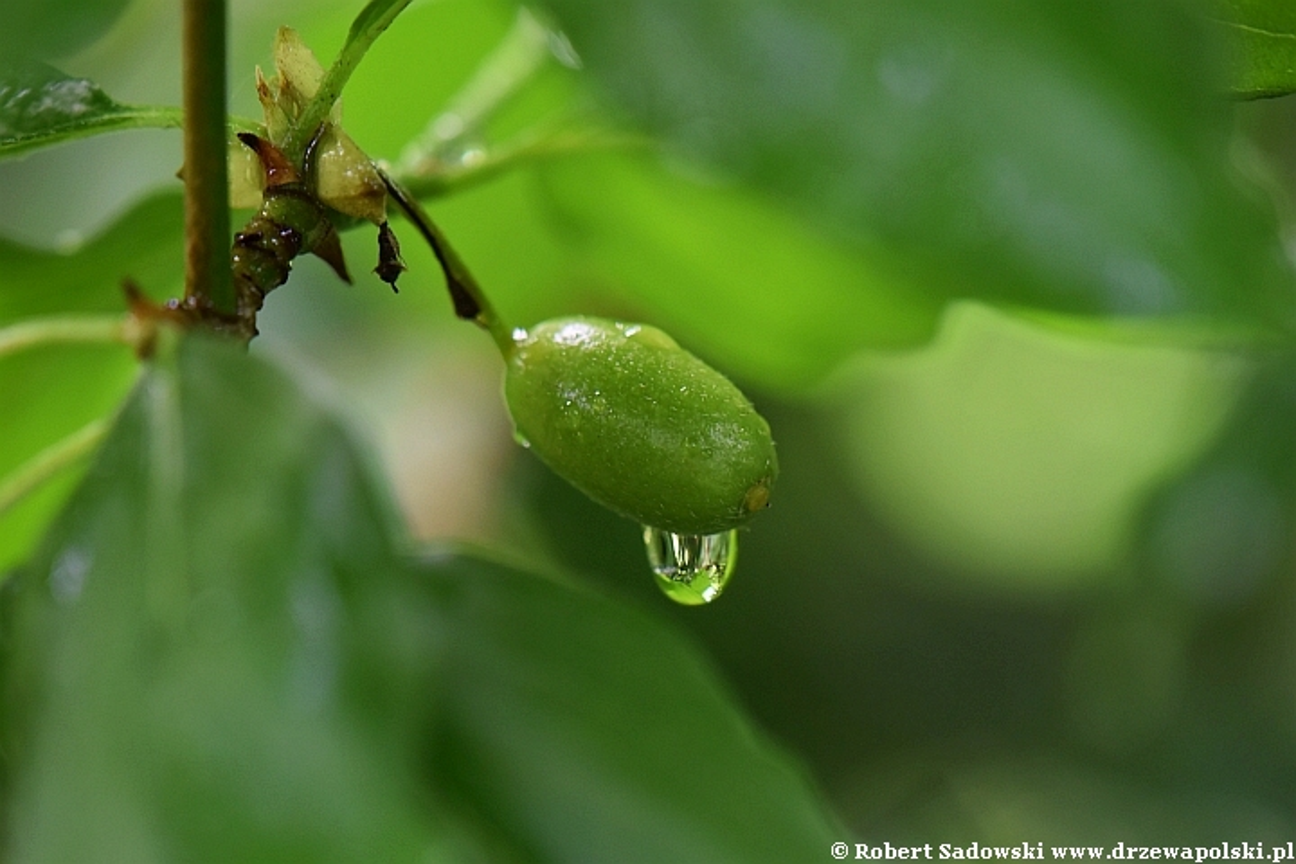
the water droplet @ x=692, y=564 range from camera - 4.6 in
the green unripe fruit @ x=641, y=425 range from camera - 4.0 in
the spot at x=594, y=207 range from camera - 5.6 in
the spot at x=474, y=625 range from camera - 4.3 in
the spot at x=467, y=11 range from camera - 6.1 in
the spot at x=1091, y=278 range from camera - 3.1 in
